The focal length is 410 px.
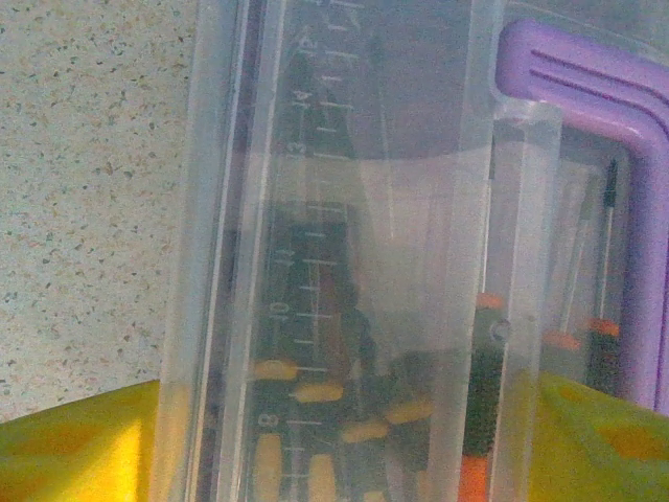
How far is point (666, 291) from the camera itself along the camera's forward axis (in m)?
0.10

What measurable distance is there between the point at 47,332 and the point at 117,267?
44 millimetres

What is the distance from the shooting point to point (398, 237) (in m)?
0.09

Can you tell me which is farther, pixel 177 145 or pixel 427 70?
pixel 177 145

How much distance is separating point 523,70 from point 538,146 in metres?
0.02

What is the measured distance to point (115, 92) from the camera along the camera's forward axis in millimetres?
190

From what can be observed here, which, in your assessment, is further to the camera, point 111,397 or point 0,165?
point 0,165

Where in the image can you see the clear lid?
(418,209)

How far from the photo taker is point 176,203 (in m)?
0.19

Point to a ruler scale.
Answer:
(314, 282)

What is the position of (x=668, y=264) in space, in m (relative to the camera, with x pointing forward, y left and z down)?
(0.096, -0.080, 0.003)

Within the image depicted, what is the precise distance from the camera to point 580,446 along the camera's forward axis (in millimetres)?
62

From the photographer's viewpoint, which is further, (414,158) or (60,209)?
(60,209)

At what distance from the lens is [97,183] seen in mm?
189

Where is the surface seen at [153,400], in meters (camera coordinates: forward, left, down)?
(0.077, 0.035, 0.029)

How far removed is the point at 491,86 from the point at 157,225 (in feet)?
0.52

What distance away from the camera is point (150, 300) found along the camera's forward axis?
19.1 cm

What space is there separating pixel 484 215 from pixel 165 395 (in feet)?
0.25

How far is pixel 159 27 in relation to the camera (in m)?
0.19
